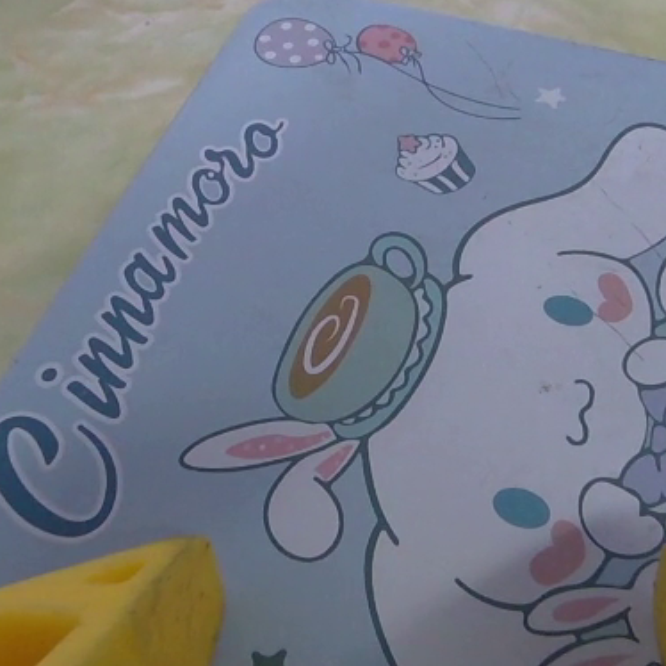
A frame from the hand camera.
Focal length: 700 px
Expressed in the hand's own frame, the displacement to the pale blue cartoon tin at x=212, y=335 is 3.5cm left, 1.6cm up and 2.6cm forward.
